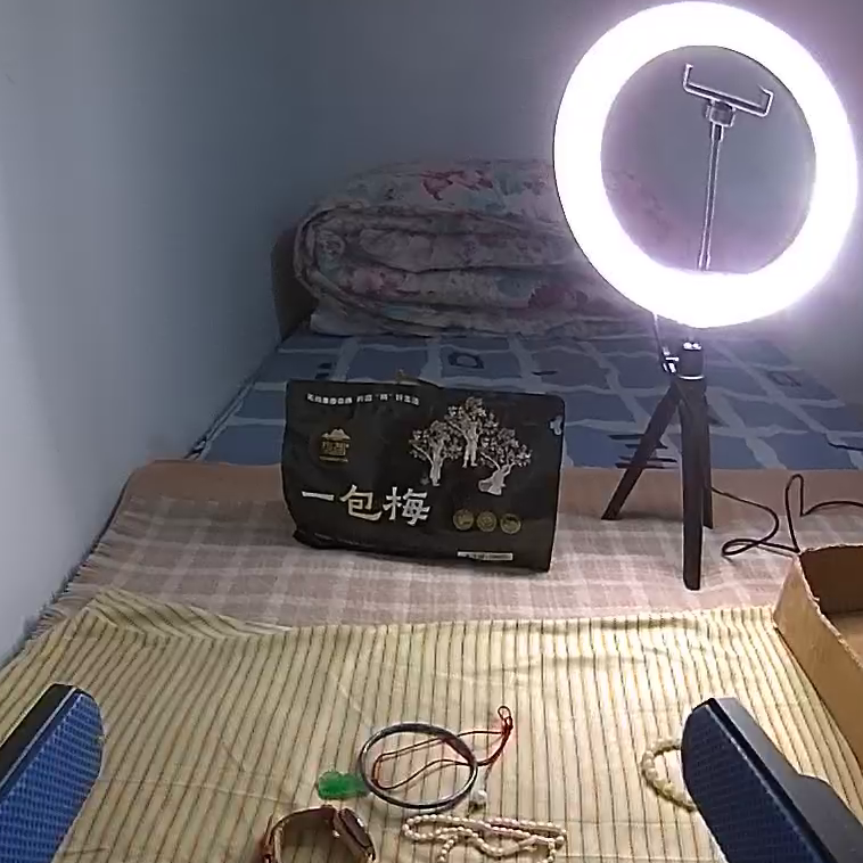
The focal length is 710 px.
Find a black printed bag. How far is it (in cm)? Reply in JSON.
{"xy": [385, 469], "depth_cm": 58.9}
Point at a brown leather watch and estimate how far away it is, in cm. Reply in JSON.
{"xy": [328, 819], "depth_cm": 35.8}
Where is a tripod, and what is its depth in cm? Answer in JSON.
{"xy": [682, 361], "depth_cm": 54.1}
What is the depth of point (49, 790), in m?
0.09
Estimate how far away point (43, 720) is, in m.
0.09
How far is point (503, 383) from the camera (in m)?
1.06
